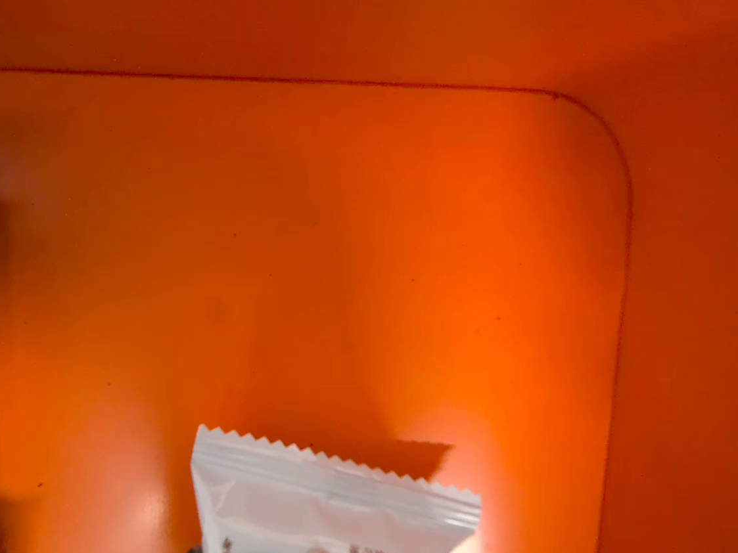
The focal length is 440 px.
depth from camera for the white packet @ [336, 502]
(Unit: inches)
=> around 2.9in
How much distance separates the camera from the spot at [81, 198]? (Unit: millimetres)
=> around 82mm
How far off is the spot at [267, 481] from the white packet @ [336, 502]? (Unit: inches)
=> around 0.5in
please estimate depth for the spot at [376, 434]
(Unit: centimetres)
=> around 9.6cm
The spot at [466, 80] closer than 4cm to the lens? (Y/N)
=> N
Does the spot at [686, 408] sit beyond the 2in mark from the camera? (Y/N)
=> Y
